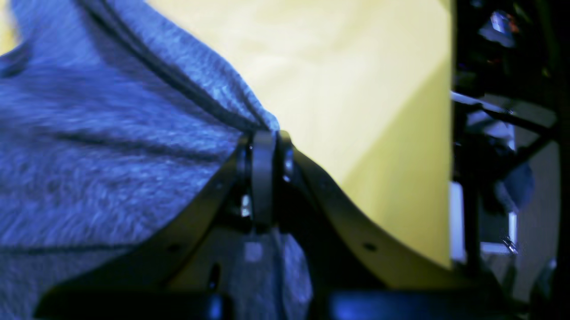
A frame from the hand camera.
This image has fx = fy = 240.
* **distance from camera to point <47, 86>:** 14.2 centimetres
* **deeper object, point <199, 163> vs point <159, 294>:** Point <199, 163>
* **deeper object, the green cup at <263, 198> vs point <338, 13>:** No green cup visible
